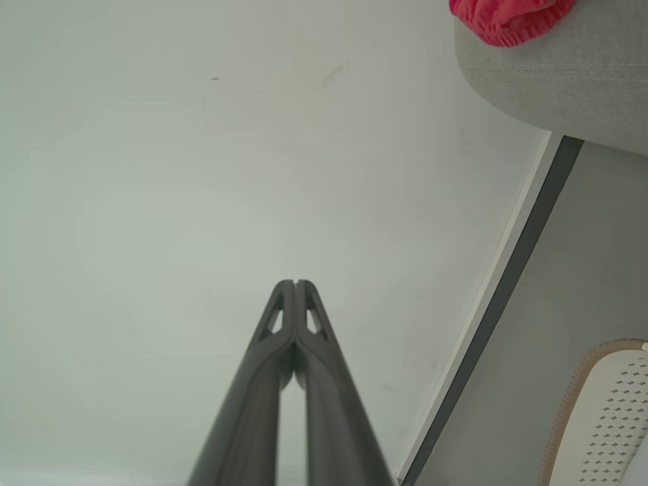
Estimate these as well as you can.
Prompt: From where the camera stands, is the spot at column 428, row 271 or the spot at column 603, row 21 closer? Use a full sentence.
Response: In the depth comparison of the spot at column 428, row 271 and the spot at column 603, row 21, the closer one is the spot at column 603, row 21.

Prompt: How far off is the spot at column 480, row 457 from whoever took this picture, in cm? Use a full sentence.
Response: The distance between the lens and the spot at column 480, row 457 is 70.4 centimetres.

Prompt: How far is the spot at column 511, row 381 from me, looking through this camera, in cm? Use a full sentence.
Response: The camera is separated from the spot at column 511, row 381 by 65.8 centimetres.

Prompt: How far away does the spot at column 292, row 145 sit from the point where this was shot, in cm? Use a full sentence.
Response: From the lens, the spot at column 292, row 145 is about 51.6 centimetres away.

